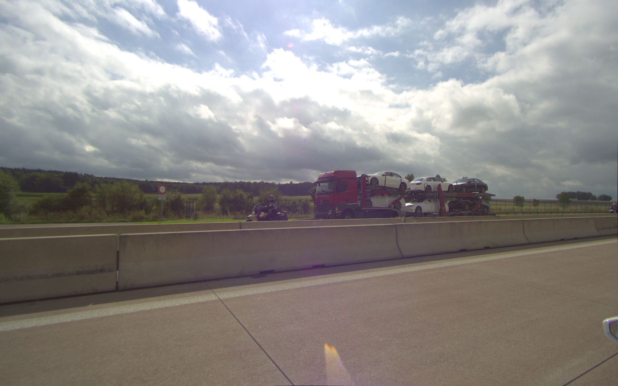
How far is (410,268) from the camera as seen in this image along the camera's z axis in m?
6.64

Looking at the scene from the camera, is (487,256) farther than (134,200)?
No

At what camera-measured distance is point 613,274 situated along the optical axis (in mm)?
6373

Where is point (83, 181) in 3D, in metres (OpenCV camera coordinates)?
(-40.65, -2.30, 56.43)

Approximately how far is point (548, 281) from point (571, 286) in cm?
35

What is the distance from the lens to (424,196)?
29.2 metres

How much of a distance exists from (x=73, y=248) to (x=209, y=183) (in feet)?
222

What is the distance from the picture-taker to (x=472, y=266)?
6.98 metres

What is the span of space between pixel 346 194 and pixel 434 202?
9.53m

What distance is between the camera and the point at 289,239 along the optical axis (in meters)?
6.49

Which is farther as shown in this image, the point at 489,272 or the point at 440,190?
the point at 440,190

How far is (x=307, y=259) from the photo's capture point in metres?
6.55

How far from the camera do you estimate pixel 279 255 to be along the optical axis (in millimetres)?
6299

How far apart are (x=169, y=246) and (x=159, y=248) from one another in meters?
0.15

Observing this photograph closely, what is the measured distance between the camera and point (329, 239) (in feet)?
23.0

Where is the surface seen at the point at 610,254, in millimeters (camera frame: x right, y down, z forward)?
(8231, 1556, 8711)

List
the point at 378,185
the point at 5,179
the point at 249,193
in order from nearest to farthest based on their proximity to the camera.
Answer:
1. the point at 378,185
2. the point at 5,179
3. the point at 249,193

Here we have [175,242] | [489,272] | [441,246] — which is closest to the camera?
[175,242]

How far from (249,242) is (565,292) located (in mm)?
5418

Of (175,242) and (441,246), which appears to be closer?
(175,242)

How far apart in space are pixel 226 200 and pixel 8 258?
68.3 metres

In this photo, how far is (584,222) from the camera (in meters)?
13.7

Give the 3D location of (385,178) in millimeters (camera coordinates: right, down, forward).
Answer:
(5603, -1270, 24035)
